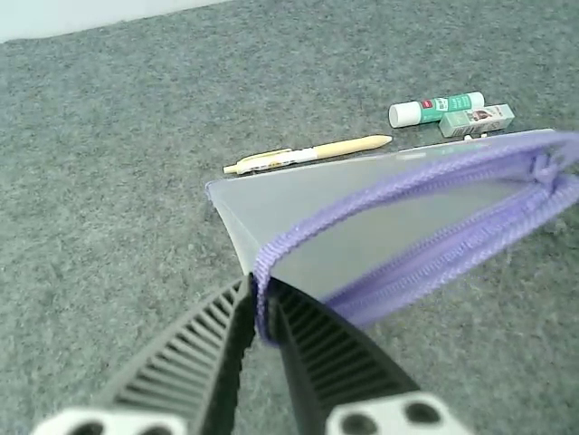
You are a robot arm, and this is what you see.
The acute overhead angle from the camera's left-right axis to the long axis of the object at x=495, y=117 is 11 deg.
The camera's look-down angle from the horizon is 59 deg.
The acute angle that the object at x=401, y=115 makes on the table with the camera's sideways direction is 10 deg.
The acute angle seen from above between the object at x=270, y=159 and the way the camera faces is 76 deg.
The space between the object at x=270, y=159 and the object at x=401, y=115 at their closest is 12 mm.
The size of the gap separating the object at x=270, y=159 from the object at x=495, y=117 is 44 mm.
